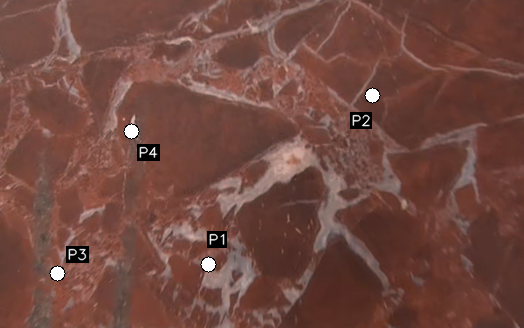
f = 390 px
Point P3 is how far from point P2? 6.8 inches.
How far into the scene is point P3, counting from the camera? 7.8 inches.
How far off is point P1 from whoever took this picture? 7.2 inches.
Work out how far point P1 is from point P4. 3.1 inches.
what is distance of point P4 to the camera 8.4 inches.
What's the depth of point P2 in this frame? 7.5 inches.
